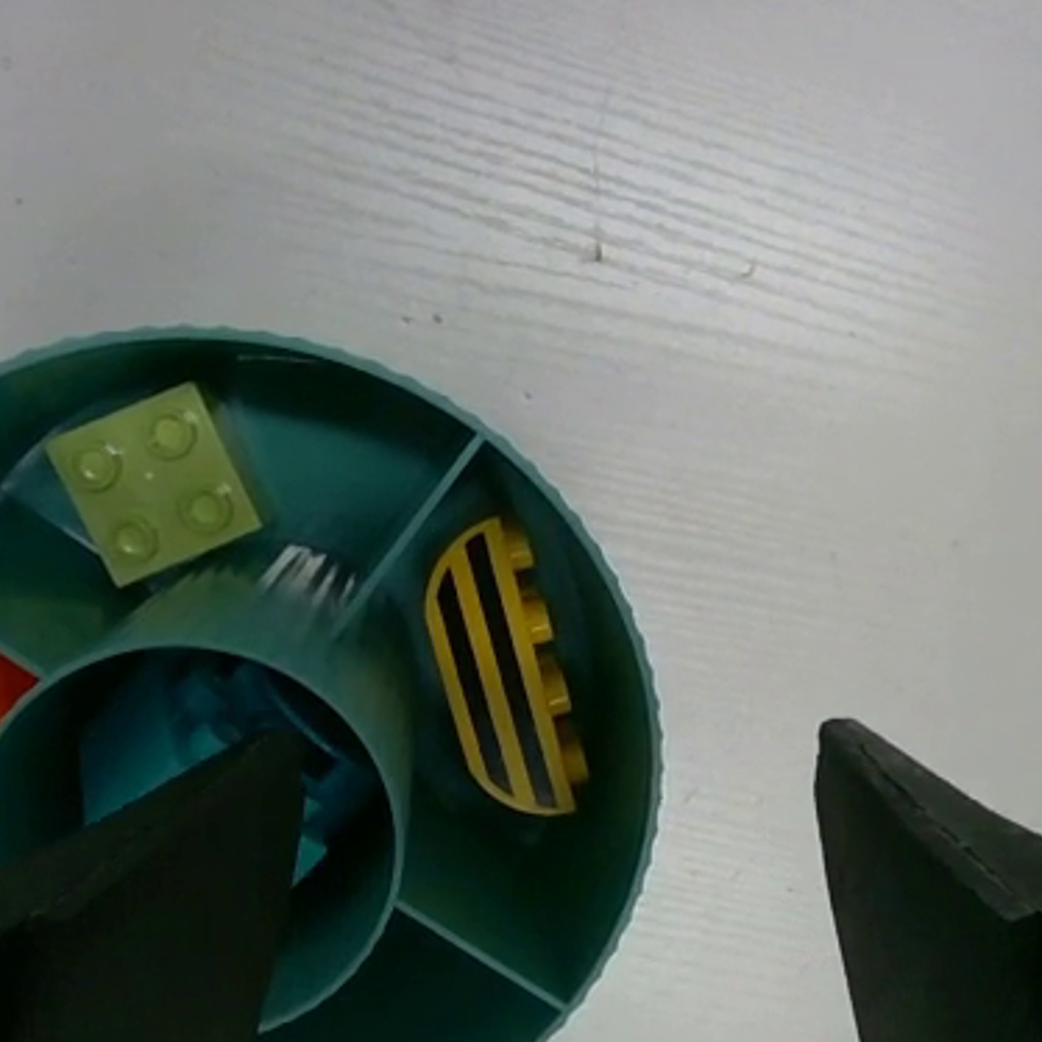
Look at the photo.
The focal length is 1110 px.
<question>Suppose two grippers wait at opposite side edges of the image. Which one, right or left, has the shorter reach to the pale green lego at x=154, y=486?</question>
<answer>Left.</answer>
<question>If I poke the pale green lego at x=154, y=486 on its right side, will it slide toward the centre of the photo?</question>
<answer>No.</answer>
